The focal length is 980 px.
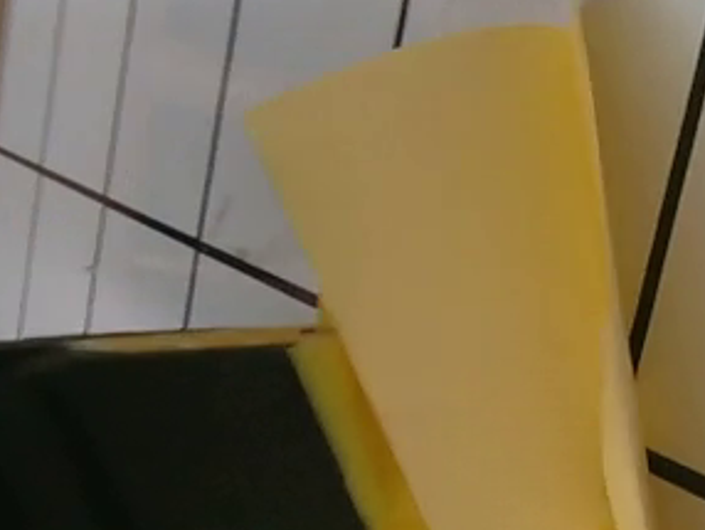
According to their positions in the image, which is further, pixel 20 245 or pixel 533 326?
pixel 20 245

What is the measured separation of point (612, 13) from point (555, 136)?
0.031 meters

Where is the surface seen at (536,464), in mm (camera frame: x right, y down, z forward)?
(30, 33, 158)

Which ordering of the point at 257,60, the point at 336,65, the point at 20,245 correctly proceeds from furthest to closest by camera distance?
the point at 20,245 > the point at 257,60 > the point at 336,65

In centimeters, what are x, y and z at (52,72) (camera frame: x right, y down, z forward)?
(-14.2, -9.1, 51.5)

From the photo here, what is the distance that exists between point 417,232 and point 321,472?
0.043 m

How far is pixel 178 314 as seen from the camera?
35.3 cm

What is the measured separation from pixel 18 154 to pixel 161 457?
44.1cm

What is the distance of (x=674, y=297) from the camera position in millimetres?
166

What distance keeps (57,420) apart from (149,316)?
0.231m

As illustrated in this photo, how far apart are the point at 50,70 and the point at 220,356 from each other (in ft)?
1.303

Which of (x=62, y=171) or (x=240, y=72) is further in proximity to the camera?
(x=62, y=171)

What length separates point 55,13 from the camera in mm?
519

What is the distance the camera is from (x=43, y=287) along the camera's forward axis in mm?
498

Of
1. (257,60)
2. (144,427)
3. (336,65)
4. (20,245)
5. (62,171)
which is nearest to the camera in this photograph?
(144,427)

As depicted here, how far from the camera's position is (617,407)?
0.533 ft

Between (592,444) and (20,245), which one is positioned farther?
(20,245)

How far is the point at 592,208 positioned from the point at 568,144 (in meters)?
0.013

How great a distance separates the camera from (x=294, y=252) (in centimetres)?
28.6

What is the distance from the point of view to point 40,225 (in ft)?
1.675

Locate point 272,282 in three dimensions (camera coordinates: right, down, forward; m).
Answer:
(-0.023, 0.006, 0.296)

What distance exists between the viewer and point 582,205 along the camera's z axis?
174 mm

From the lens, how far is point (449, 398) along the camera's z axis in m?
0.159
